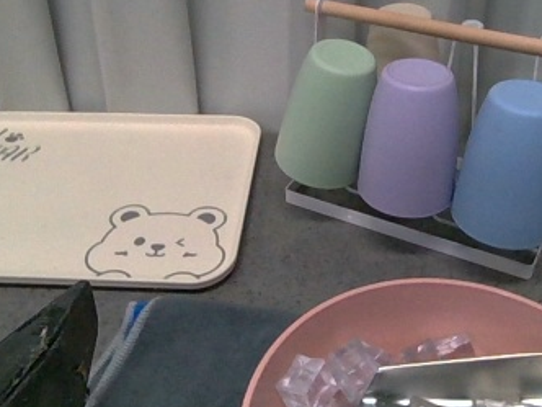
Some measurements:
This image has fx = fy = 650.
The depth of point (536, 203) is 0.455 m.
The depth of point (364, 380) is 0.345 m.
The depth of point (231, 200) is 0.619 m.
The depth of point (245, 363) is 0.443 m.
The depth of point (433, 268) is 0.536 m.
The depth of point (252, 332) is 0.465 m.
